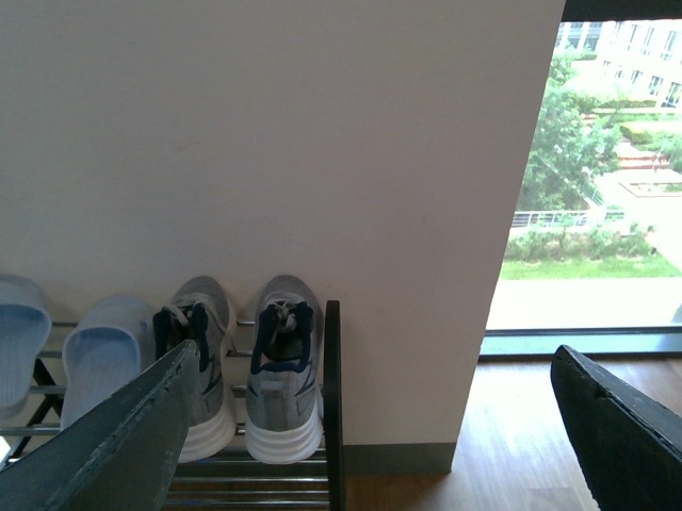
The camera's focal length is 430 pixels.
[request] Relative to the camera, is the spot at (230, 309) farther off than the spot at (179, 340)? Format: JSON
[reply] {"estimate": true}
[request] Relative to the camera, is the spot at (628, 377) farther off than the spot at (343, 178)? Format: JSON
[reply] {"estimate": true}
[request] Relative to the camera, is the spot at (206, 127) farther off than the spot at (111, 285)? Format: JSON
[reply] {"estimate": false}
